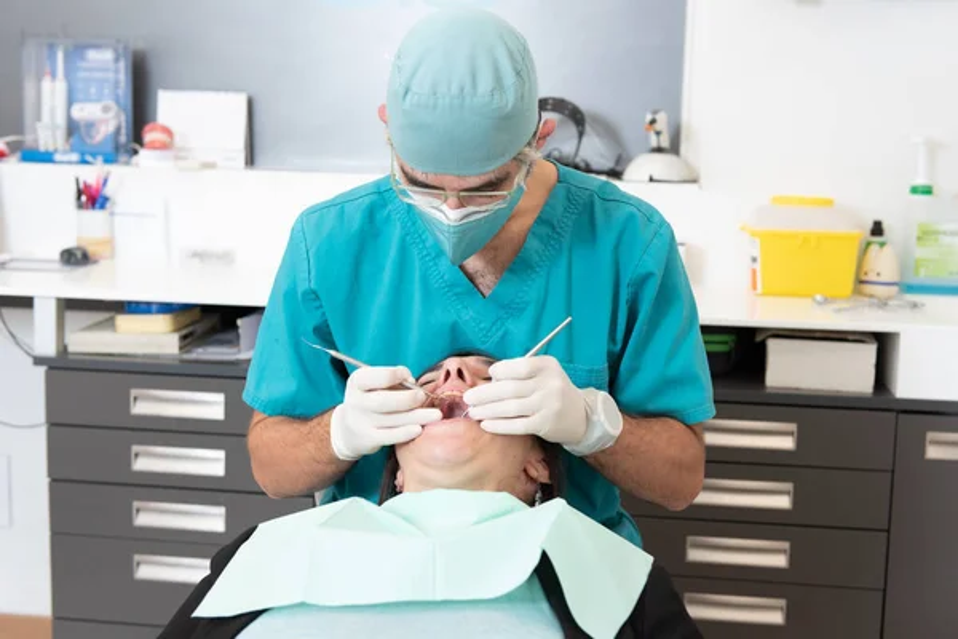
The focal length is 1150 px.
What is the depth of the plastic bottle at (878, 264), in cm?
246.3
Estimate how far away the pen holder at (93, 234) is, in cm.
264.6
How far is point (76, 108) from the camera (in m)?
2.689
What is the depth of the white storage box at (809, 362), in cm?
216.2
